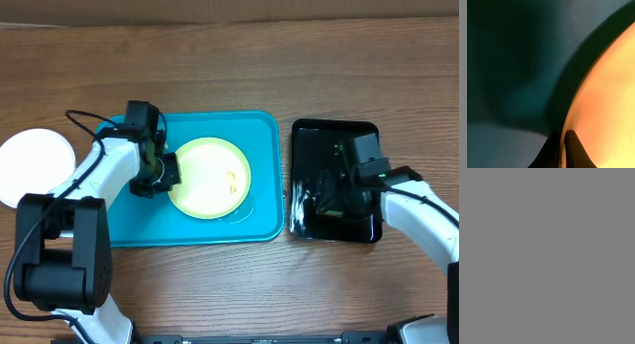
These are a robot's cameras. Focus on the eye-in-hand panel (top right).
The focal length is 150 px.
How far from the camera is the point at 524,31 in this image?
76mm

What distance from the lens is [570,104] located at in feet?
0.288

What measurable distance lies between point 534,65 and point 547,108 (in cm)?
2.7

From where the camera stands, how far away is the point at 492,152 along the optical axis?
3.93 inches

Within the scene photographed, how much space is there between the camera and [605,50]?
0.260ft

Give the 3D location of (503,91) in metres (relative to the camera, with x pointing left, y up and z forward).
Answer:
(0.026, -0.004, 0.086)

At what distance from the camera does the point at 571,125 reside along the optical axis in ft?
0.300

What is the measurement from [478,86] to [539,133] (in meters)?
0.046

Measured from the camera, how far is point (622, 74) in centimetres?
8.5

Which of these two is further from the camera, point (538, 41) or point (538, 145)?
point (538, 145)

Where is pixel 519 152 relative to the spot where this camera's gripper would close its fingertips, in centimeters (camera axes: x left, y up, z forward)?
(2.8, -1.2, 0.7)

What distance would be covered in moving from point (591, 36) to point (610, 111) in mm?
46

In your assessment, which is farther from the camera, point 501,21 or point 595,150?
point 595,150

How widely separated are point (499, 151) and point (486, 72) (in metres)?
0.054

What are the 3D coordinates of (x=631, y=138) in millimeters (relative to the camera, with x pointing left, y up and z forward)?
(-55, -37, 98)

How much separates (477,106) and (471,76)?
1.8 centimetres

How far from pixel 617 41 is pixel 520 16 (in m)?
0.051

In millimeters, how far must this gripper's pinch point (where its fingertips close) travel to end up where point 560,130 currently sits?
5

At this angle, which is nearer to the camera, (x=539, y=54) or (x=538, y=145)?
(x=539, y=54)

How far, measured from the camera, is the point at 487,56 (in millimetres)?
79

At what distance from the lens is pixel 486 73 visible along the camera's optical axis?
0.267 ft

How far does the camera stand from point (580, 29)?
0.256 feet

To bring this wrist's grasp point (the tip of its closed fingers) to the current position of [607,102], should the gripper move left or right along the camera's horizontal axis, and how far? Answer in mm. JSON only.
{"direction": "right", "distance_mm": 27}

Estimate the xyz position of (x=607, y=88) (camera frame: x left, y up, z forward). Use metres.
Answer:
(-0.033, -0.003, 0.086)
